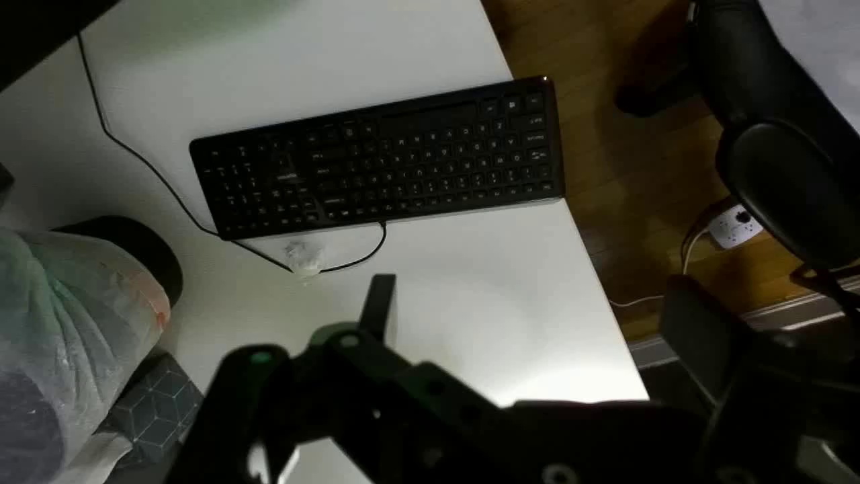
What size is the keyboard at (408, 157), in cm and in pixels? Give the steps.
Real size ≈ 44.7 cm
Endpoints: (203, 188), (558, 135)
Size in pixels = √((558 − 203)² + (188 − 135)²) = 359 px
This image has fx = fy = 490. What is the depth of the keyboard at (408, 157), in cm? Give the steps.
Distance = focal length × real size ÷ size in pixels = 490 × 44.7 ÷ 359 = 61.0 cm
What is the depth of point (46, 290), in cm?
50.1
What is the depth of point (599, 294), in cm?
63.3
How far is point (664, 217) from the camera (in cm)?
135.3
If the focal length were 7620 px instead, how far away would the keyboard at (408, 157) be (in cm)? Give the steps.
Distance = focal length × real size ÷ size in pixels = 7620 × 44.7 ÷ 359 = 948.8 cm
